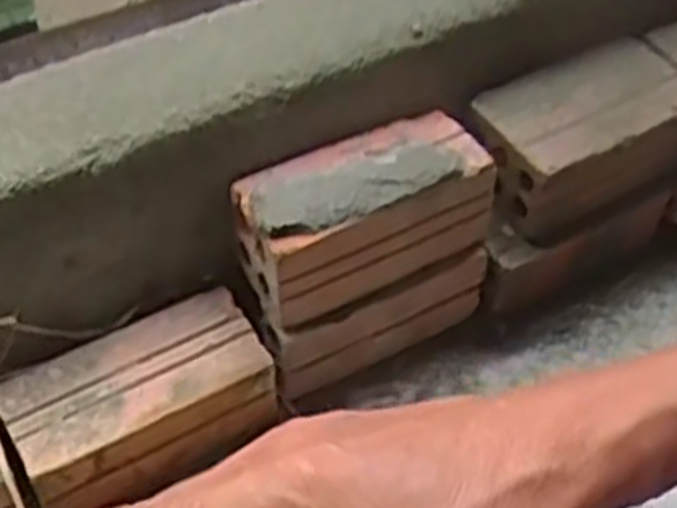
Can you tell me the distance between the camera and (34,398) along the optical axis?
24.46 inches

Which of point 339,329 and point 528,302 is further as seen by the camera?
point 528,302

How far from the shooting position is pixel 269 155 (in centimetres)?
64.9

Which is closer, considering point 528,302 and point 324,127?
point 324,127

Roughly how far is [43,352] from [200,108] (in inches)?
7.50

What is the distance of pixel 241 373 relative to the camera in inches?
25.07

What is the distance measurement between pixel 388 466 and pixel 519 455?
0.104 ft

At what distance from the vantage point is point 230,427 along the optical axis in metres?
0.66

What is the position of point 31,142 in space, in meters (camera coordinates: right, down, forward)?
(-0.189, -0.069, 0.594)

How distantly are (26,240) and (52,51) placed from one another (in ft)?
0.57

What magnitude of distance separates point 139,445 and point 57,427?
0.05 m

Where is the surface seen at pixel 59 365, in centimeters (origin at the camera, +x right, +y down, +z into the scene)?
(-18.2, 7.3, 63.4)

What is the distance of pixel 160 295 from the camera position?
0.66 m

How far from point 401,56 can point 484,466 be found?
49.2 centimetres

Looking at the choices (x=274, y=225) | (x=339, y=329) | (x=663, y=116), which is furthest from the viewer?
(x=663, y=116)

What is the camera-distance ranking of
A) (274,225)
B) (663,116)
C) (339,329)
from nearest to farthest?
(274,225) → (339,329) → (663,116)

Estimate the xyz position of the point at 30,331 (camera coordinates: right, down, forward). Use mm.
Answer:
(-198, 50, 623)

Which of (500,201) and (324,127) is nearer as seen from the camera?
(324,127)

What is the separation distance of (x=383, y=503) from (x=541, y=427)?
4.6cm

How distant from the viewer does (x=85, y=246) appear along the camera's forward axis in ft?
2.03

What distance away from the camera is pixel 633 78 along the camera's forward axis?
2.475ft

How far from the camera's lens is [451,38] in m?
0.69

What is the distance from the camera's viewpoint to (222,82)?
62.5 centimetres
